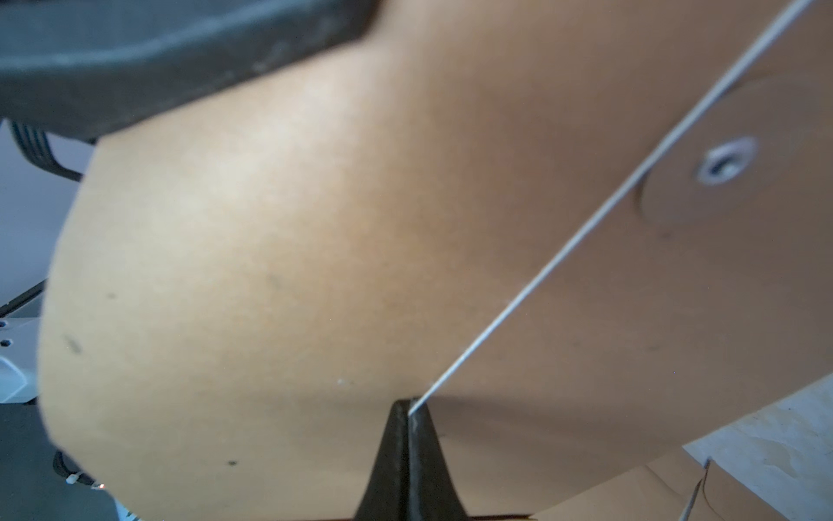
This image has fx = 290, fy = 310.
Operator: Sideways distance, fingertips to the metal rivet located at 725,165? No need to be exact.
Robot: Right 0.06 m.
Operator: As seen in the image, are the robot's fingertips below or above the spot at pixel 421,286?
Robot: Below.
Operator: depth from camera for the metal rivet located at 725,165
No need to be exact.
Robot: 0.06 m.
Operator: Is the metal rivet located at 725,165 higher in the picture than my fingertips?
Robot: Yes.
